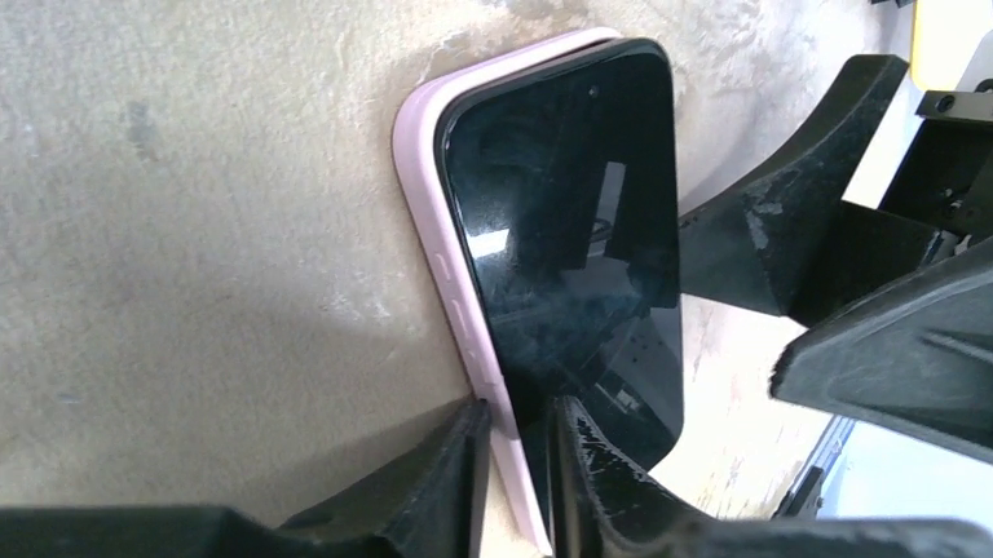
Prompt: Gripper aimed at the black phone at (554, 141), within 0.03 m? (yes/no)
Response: No.

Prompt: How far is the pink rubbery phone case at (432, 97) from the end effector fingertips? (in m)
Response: About 0.080 m.

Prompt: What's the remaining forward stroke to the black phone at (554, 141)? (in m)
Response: About 0.032 m.

